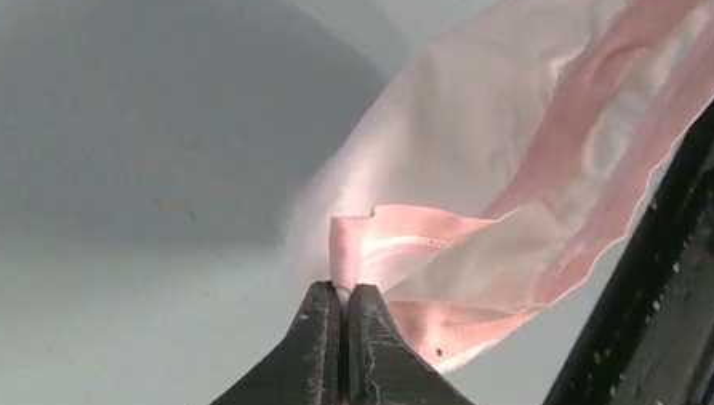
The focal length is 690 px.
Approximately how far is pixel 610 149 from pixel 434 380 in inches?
5.90

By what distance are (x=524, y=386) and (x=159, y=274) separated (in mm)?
212

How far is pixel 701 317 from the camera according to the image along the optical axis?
17.51 inches

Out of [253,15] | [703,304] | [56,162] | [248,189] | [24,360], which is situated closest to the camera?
[24,360]

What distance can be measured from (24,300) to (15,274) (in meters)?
0.013

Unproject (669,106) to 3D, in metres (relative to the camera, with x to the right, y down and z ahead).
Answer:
(0.099, -0.030, 0.218)

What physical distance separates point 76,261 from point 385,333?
0.867ft

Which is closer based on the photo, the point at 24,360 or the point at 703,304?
the point at 24,360

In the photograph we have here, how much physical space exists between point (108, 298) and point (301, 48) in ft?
0.592

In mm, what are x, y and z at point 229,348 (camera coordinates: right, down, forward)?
(-64, 73, 345)

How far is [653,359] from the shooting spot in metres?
0.424

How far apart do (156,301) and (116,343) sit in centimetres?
2.7

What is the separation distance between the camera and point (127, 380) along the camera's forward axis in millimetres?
325

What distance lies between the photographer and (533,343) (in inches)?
15.87

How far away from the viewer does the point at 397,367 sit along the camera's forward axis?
3.78 inches

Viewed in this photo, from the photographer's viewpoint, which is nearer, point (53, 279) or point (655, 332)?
point (53, 279)

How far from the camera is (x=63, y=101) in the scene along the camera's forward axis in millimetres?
354

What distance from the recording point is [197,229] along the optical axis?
0.357 m

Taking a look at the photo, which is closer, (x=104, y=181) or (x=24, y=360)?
(x=24, y=360)

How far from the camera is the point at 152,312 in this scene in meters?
0.338

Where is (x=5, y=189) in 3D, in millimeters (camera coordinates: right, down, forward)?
(-171, -6, 333)

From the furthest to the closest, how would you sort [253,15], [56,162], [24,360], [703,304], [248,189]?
1. [703,304]
2. [253,15]
3. [248,189]
4. [56,162]
5. [24,360]

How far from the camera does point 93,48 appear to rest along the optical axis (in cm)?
36.8
